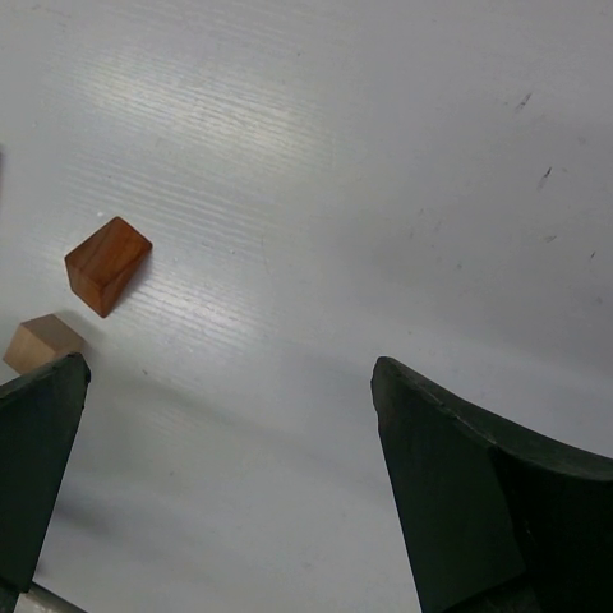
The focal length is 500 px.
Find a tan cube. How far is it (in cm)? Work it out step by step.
Location: (44, 339)
Opposite edges: (5, 355), (71, 328)
Apparent size = sqrt((71 - 5)**2 + (355 - 328)**2) = 71 px
Actual size ~ 4.2 cm
Depth = focal length * actual size / apparent size = 500 * 4.2 / 71 = 29.6 cm
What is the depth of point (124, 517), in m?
0.34
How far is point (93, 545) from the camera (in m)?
0.35
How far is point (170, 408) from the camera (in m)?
0.31
